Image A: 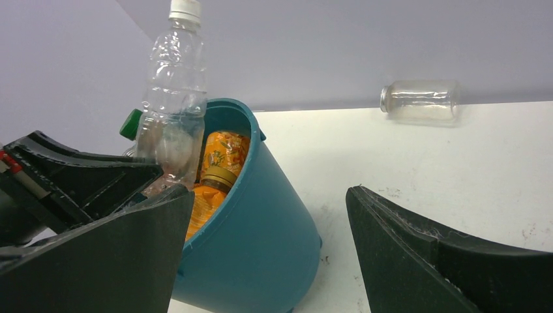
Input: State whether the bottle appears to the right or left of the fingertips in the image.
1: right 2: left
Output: 2
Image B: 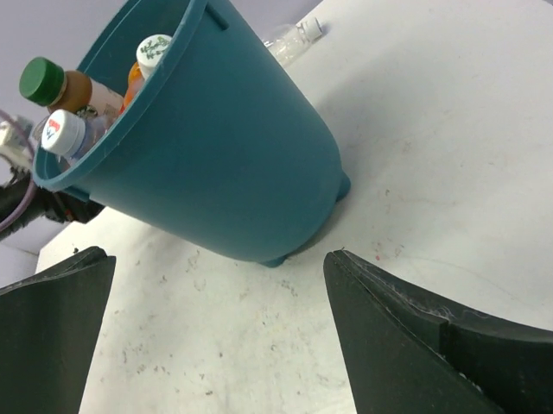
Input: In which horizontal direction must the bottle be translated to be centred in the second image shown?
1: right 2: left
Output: 1
